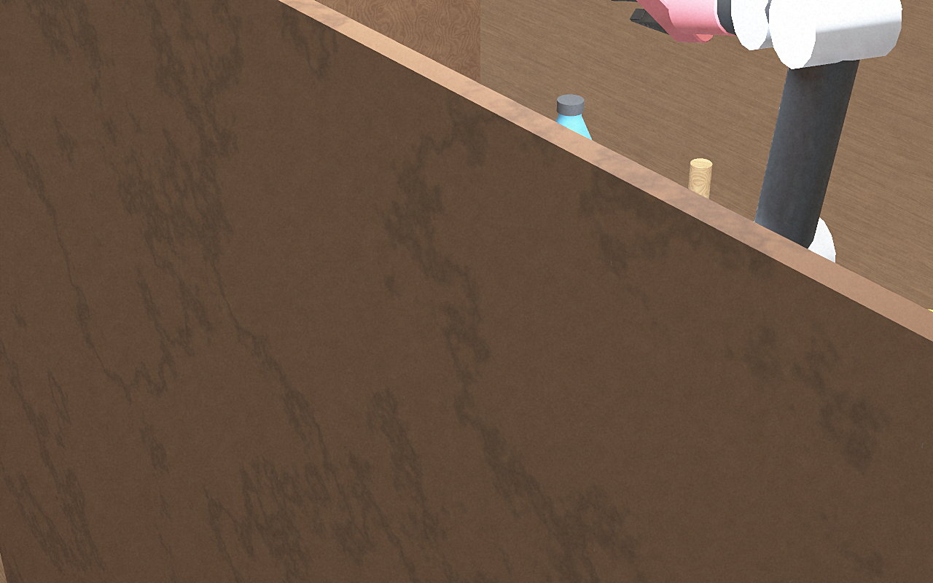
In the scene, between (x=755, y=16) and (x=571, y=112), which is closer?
(x=755, y=16)

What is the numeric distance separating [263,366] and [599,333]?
0.484 metres

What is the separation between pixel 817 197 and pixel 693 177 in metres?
0.390

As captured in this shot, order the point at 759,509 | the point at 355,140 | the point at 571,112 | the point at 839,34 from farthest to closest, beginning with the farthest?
1. the point at 571,112
2. the point at 839,34
3. the point at 355,140
4. the point at 759,509

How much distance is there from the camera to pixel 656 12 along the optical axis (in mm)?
1549

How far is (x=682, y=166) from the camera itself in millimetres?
3887

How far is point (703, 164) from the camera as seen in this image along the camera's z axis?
168.6 centimetres

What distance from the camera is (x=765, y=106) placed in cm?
423.6

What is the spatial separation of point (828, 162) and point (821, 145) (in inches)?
0.99

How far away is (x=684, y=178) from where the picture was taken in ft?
12.549

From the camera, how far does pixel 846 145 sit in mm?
4001

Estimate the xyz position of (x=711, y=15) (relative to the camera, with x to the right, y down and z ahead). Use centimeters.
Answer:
(25.5, -28.8, 146.7)

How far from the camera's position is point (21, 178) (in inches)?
63.39

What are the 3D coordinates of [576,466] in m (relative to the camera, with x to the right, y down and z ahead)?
(0.068, 0.107, 0.864)

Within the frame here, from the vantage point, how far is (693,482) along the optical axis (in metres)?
0.774

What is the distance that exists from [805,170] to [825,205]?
8.158ft

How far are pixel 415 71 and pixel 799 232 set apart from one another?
22.78 inches

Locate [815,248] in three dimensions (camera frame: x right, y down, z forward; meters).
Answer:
(0.336, -0.042, 1.352)

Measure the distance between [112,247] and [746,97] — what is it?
3.163 meters

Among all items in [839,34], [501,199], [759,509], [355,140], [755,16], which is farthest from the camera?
[755,16]

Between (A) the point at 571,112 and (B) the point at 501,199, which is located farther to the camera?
(A) the point at 571,112

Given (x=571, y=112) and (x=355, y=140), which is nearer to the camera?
(x=355, y=140)

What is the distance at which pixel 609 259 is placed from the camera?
77.1 cm
